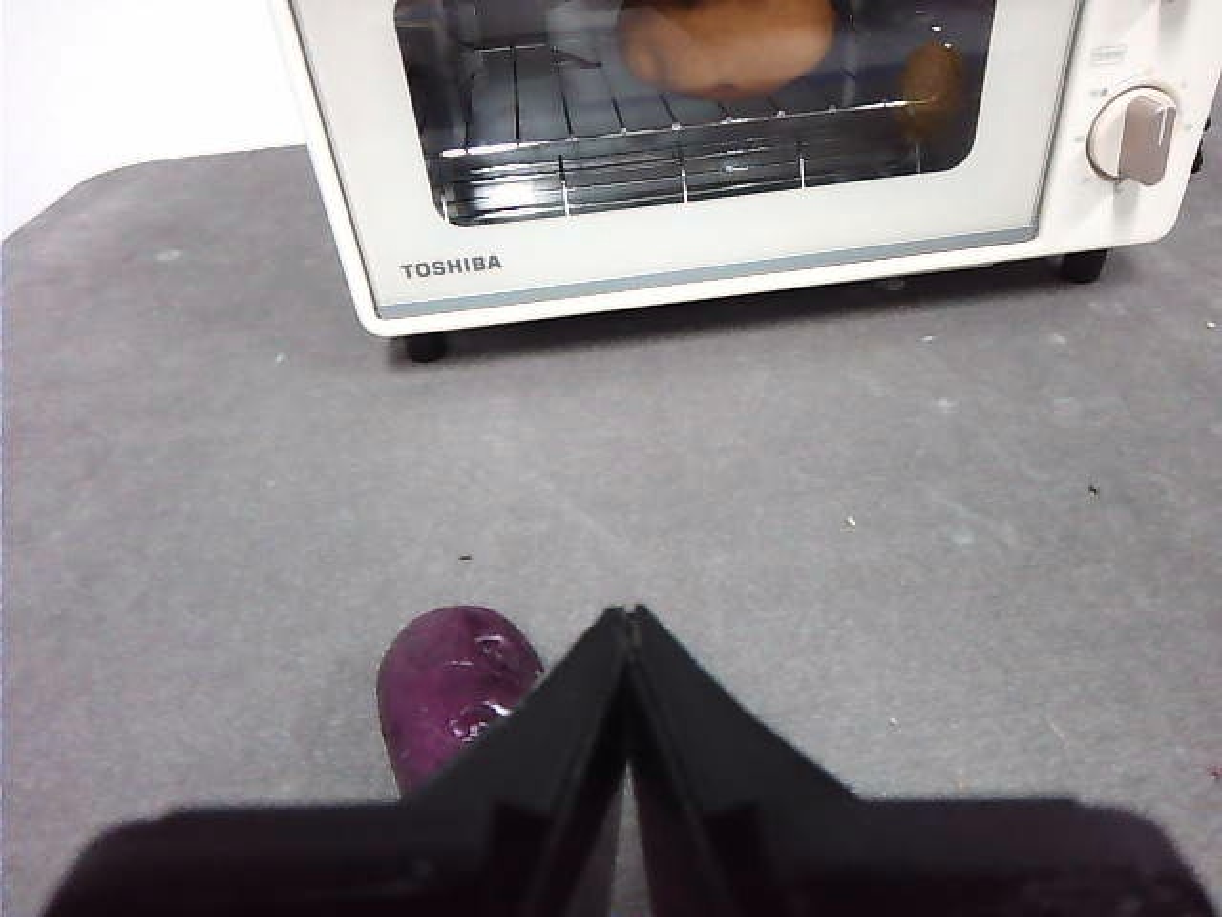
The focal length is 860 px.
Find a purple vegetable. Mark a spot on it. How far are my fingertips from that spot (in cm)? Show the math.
Where the fingertips would meet: at (632, 668), depth ≈ 12.3 cm
Purple vegetable: at (461, 667), depth ≈ 21.0 cm
Forward = object depth - fingertip depth = 21.0 - 12.3 = 8.7 cm
Right of the fingertips ≈ -4.1 cm
Down from the fingertips ≈ 2.1 cm
Total distance = sqrt(forward^2 + right^2 + down^2) = sqrt(8.7^2 + (-4.1)^2 + 2.1^2) = 9.8 cm
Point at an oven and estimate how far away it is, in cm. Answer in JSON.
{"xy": [1058, 157], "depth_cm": 35.7}
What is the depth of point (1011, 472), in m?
0.313
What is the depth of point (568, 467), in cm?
33.9
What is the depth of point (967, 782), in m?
0.220
